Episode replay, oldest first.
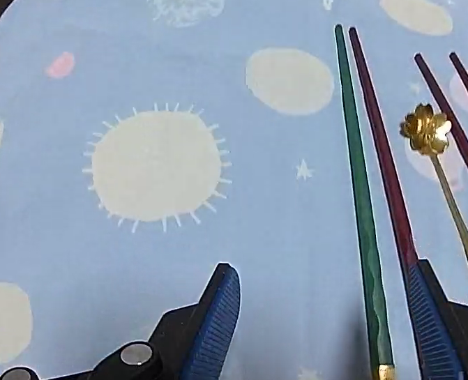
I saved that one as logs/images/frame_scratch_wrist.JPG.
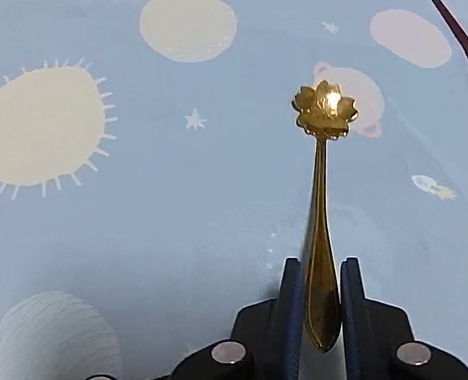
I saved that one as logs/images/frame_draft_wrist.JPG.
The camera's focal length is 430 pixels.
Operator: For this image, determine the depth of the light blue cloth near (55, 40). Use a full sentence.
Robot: Looking through the camera, the light blue cloth near (55, 40) is about 19.2 centimeters away.
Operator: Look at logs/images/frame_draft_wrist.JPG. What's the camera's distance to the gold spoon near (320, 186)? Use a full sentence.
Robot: The scene depth at the gold spoon near (320, 186) is 16.6 centimeters.
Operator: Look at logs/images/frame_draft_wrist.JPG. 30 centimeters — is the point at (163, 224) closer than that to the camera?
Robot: Yes.
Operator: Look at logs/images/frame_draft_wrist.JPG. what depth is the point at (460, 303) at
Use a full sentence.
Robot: The camera is separated from the point at (460, 303) by 14.4 centimeters.
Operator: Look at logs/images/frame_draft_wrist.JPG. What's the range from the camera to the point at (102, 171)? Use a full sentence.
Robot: The point at (102, 171) lies at roughly 16.4 centimeters from the camera.
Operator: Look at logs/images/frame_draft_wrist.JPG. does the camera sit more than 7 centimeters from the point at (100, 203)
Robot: Yes.
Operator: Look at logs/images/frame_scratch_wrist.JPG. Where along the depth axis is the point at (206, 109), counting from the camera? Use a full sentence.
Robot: The range from the camera to the point at (206, 109) is 21.4 centimeters.
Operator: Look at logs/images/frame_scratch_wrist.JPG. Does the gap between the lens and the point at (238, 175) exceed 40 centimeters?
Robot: No.
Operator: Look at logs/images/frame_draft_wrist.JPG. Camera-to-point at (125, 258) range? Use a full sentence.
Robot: From where the picture was taken, the point at (125, 258) is about 14.9 centimeters away.
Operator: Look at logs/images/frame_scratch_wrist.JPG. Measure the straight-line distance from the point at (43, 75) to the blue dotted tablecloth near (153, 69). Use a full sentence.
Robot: Measured in 3D, the distance from the point at (43, 75) to the blue dotted tablecloth near (153, 69) is 6.7 centimeters.
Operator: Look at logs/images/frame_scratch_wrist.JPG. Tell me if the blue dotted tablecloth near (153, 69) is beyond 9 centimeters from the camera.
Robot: Yes.
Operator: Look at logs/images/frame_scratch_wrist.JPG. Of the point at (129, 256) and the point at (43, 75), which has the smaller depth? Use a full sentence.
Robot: Looking at the point at (129, 256) and the point at (43, 75), what sits nearer the lens is the point at (129, 256).
